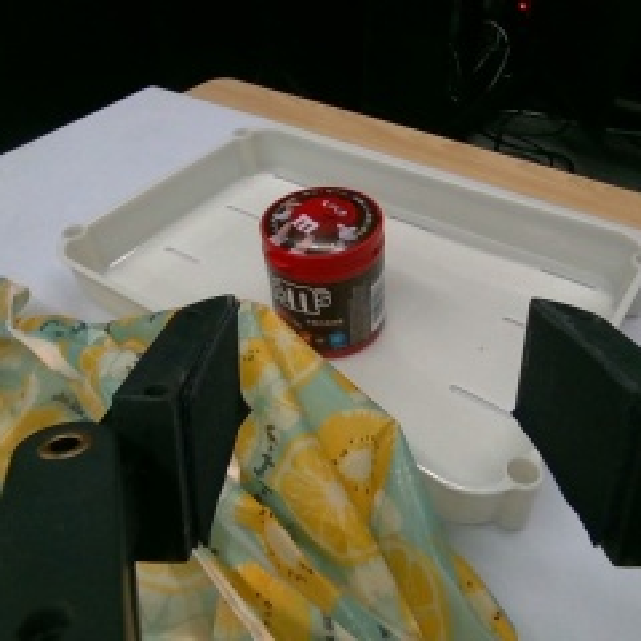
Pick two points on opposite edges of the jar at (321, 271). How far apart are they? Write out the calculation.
True span ~ 6.0 cm
Edge pixels: (269, 273), (384, 270)
Span in pixels = sqrt((384 - 269)**2 + (273 - 270)**2) = 115 px
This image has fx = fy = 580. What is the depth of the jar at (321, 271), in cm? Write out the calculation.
Distance from the camera = focal length * true span / span in pixels = 580 * 6.0 / 115 = 30.3 cm
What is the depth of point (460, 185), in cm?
38.7
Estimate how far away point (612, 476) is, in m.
0.076
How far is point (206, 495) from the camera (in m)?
0.080
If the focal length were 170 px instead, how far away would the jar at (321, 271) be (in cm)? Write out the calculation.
Distance from the camera = focal length * true span / span in pixels = 170 * 6.0 / 115 = 8.9 cm
